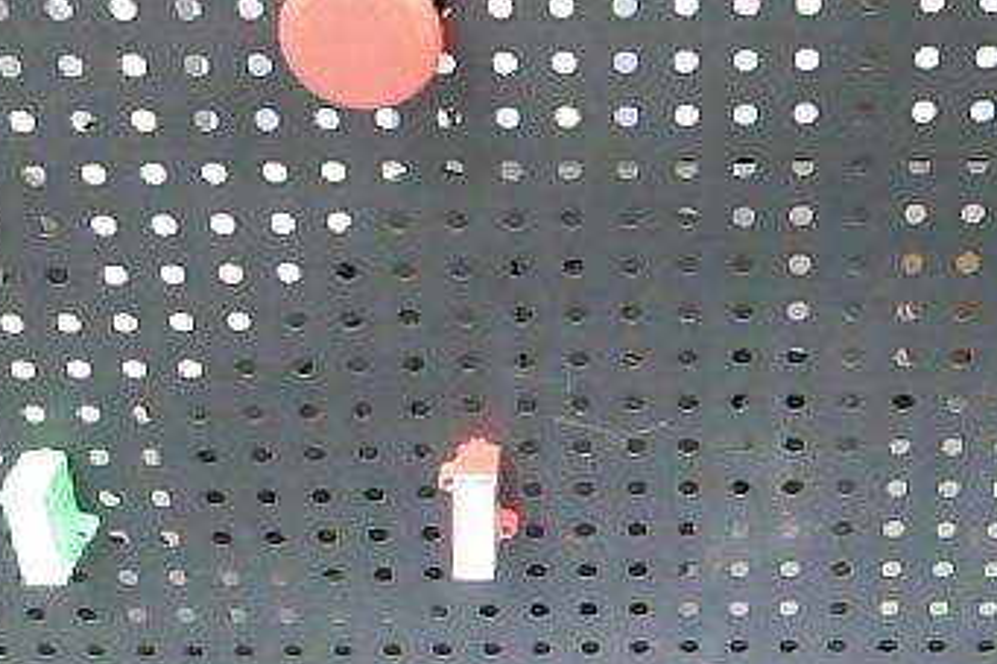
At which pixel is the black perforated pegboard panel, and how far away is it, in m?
(592, 185), 0.392 m
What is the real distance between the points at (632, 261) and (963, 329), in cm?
9.7
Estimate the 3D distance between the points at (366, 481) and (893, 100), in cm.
19.6
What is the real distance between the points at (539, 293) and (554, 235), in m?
0.020
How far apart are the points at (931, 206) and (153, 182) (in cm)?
21.1
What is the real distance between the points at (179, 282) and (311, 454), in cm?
6.7
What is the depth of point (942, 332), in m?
0.412
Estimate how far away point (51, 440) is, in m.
0.427
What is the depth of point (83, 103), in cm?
37.9
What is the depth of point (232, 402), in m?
0.420
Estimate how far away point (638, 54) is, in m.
0.373
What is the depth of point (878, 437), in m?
0.429
